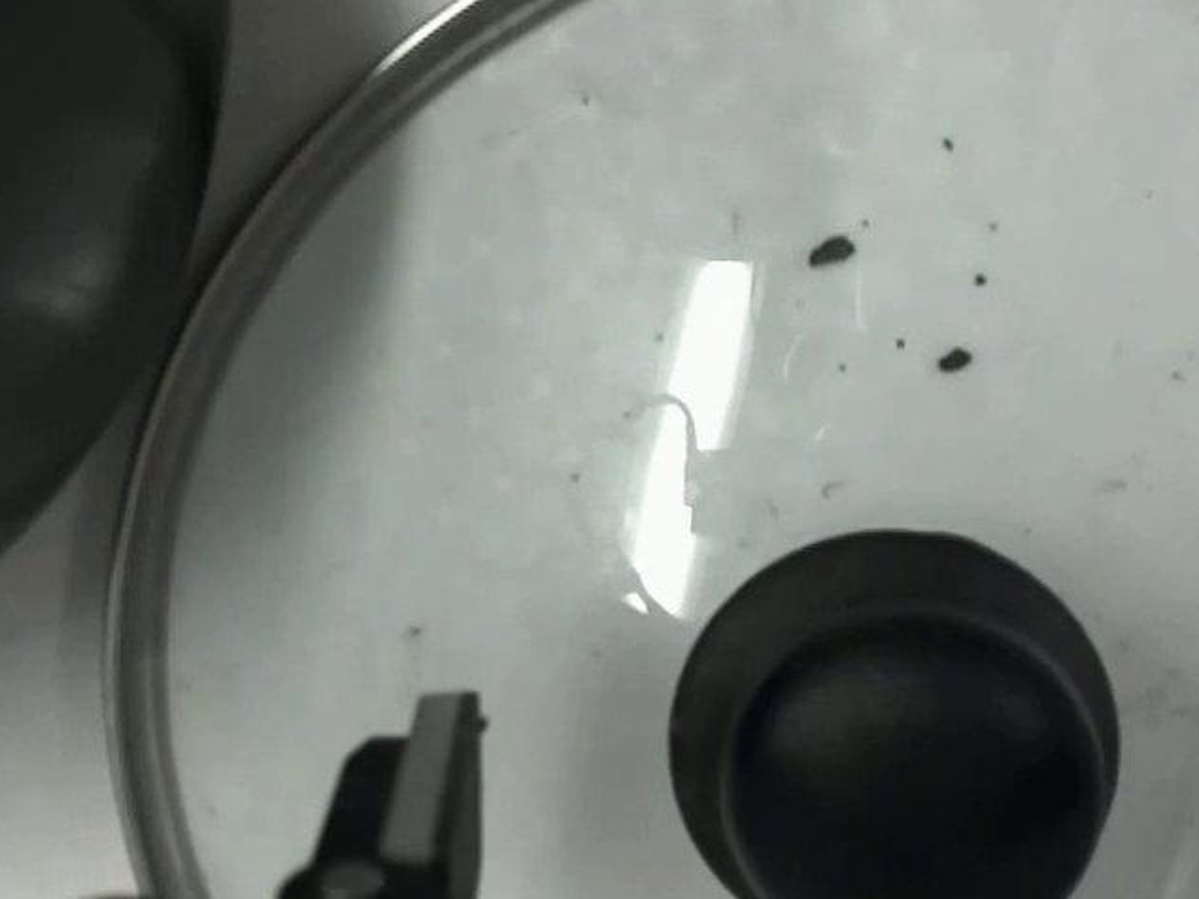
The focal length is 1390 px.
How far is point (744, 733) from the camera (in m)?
0.187
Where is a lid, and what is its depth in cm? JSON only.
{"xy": [946, 342], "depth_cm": 21.6}
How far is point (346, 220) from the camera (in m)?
0.225
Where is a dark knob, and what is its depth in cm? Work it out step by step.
Pixel: (897, 720)
Endpoints: (687, 660), (1099, 825)
Size in pixels = √((1099 − 687)² + (825 − 660)²) = 444 px
Physical size ≈ 6.3 cm
Distance from the camera = focal length × physical size / size in pixels = 1390 × 6.3 / 444 = 19.7 cm
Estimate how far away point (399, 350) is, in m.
0.227
